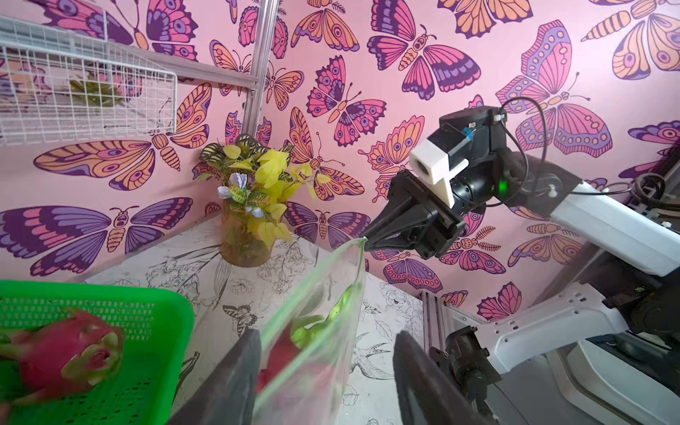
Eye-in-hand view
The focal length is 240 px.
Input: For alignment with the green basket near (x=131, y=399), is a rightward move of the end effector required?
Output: no
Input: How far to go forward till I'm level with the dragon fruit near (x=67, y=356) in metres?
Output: 0.124
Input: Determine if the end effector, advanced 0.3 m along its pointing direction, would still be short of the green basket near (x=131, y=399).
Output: no
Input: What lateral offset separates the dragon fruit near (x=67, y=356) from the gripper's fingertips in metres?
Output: 0.325 to the left
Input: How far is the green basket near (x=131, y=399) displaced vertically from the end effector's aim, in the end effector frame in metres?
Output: 0.302 down
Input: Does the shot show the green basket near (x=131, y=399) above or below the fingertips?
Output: below
